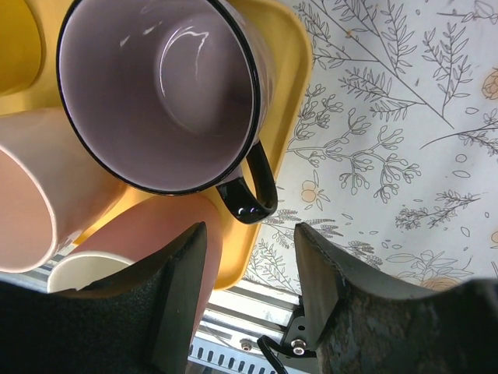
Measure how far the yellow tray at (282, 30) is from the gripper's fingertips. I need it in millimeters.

Estimated at 120 mm.

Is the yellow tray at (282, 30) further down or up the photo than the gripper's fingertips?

The yellow tray at (282, 30) is further up in the photo.

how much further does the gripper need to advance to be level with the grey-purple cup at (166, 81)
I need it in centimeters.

9.1 cm more.

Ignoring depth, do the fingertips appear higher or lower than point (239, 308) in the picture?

In the picture, the fingertips appear higher than point (239, 308).

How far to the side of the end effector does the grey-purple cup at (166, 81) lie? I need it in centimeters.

It's 5.2 cm left.

